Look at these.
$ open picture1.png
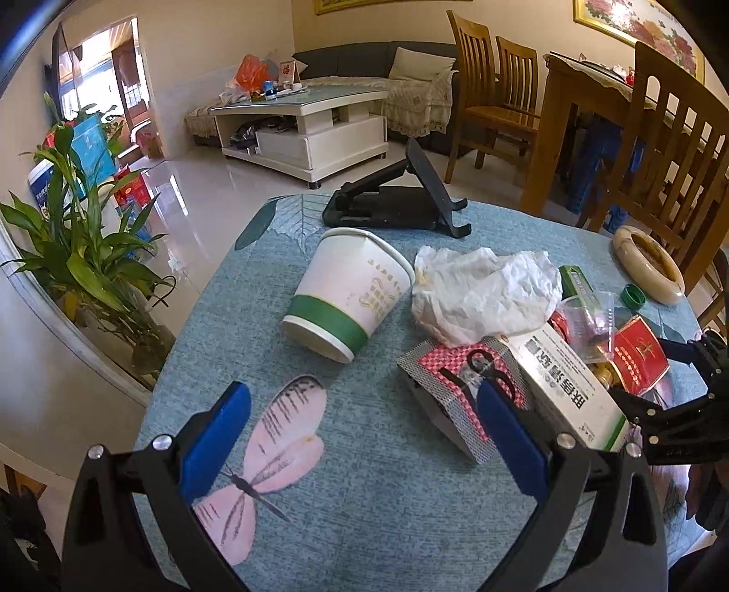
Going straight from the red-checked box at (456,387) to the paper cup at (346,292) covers 80 millimetres.
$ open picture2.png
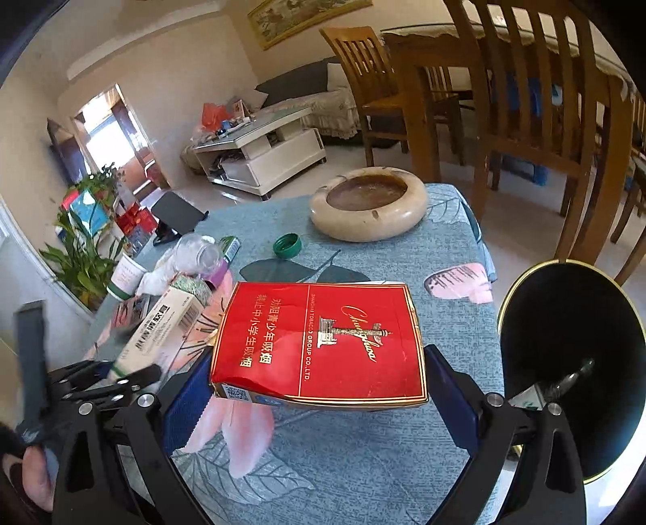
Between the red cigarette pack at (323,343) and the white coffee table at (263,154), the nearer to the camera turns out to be the red cigarette pack.
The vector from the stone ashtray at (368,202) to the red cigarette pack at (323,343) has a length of 227 millimetres.
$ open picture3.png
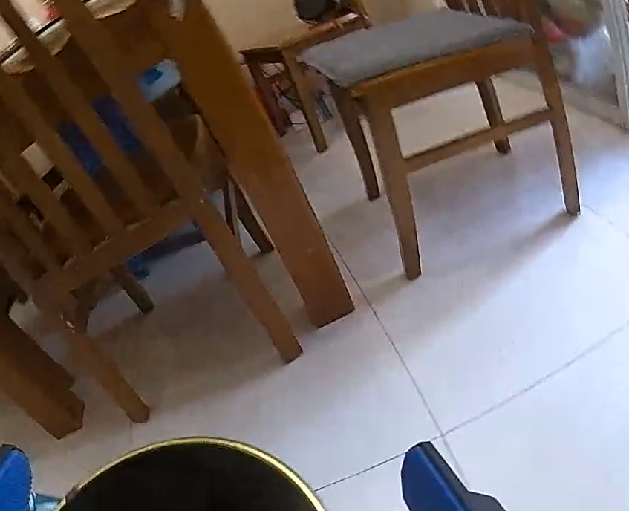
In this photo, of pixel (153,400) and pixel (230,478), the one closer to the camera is pixel (230,478).
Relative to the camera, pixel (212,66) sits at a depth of 649 millimetres.
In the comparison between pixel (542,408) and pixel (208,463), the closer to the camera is pixel (208,463).
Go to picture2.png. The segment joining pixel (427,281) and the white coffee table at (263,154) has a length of 1461 millimetres.
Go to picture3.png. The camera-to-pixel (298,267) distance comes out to 870 millimetres.
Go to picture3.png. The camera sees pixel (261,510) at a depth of 284 millimetres.
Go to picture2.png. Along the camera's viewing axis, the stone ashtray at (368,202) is 286 millimetres out.
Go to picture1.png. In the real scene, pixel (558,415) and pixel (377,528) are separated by 121 millimetres, point to point.
